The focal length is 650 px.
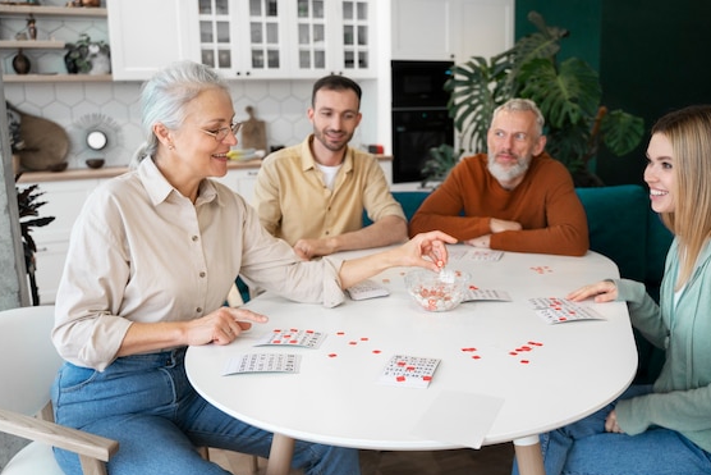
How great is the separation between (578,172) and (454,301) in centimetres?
254

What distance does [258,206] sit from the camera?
2753mm

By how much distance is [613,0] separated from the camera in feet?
15.5

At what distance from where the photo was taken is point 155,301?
5.19 feet

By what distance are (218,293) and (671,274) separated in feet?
3.80

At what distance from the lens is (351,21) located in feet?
18.2

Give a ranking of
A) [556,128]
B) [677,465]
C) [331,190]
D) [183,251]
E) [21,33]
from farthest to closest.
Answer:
[21,33], [556,128], [331,190], [183,251], [677,465]

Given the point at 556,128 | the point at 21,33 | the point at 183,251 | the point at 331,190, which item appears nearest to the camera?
the point at 183,251

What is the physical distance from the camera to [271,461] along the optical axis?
4.69ft

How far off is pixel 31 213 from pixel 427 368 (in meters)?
1.86

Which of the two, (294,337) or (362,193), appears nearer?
(294,337)

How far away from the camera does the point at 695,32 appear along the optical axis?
203 inches

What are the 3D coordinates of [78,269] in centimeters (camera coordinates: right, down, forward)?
(-62, 7, 148)

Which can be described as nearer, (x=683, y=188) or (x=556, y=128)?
(x=683, y=188)

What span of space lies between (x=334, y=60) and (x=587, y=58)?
2022mm

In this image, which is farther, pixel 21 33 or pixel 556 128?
pixel 21 33

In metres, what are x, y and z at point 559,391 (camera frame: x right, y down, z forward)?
(0.39, 0.29, 1.23)

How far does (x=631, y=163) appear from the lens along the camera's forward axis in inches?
199

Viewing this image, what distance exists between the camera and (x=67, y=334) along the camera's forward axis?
1.44m

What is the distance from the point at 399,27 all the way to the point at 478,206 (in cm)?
311

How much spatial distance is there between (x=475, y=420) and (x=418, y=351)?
1.11ft

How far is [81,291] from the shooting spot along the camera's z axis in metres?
1.47

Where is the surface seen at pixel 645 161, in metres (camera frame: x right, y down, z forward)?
(2.25, -0.59, 5.03)
